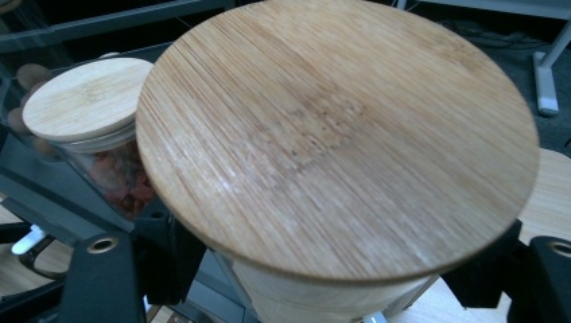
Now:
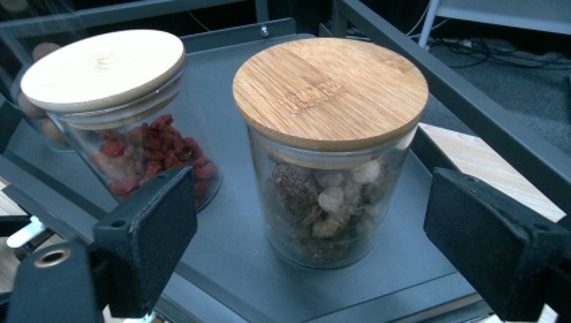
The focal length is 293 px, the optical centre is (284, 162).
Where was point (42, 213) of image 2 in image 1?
[42, 222]
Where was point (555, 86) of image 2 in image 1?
[519, 65]
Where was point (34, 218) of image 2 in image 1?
[34, 227]
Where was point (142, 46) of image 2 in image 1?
[124, 76]
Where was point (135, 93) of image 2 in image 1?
[123, 122]
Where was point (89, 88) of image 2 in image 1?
[84, 119]
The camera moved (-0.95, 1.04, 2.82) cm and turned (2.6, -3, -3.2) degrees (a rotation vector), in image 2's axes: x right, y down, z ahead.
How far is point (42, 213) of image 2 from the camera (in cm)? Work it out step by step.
Same point in image 1: (42, 222)
Lens distortion: small
Without the rotation = (42, 222) rotated by (-2.6, 3, 3.2) degrees = (62, 220)
Parallax in x = 62 - 42 = 20 px
Pixels from centre = 62 - 284 = -222 px
Depth = (focal length * move right - pixels from centre * move ahead) / parallax = (293 * (-0.95) - (-222) * 2.82) / 20 = (-278.35 - (-626.04)) / 20 = 347.69 / 20 = 17.4 cm
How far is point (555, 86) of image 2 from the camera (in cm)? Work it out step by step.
Same point in image 1: (519, 65)
Lens distortion: small
Without the rotation = (519, 65) rotated by (-2.6, 3, 3.2) degrees = (547, 90)
Parallax in x = 547 - 555 = -8 px, too small to triangulate
Depth by eye ~ 141.9 cm
